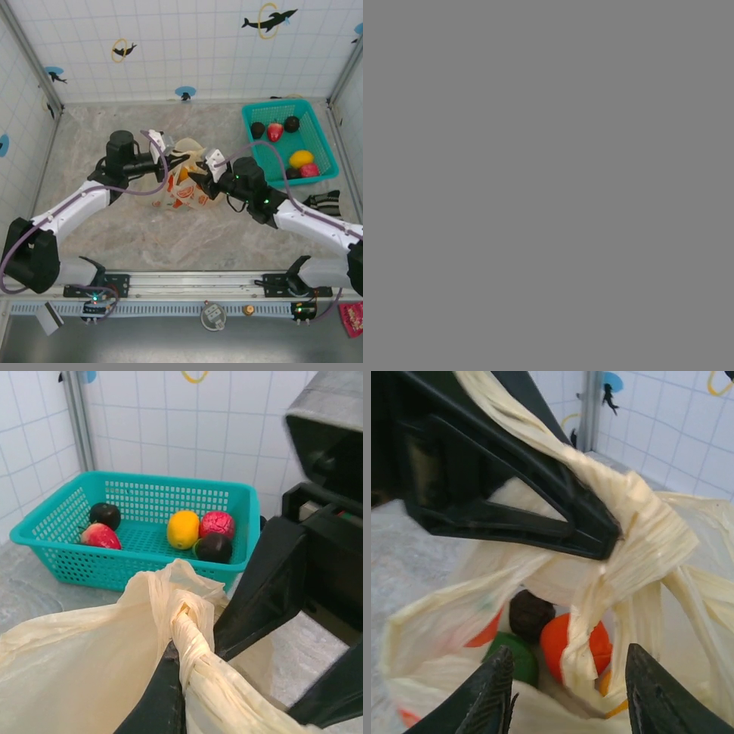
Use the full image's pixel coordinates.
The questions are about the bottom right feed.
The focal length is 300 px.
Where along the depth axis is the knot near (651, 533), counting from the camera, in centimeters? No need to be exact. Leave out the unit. 8
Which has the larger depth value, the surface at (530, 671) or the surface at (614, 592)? surface at (530, 671)
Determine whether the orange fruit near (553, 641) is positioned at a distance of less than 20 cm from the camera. No
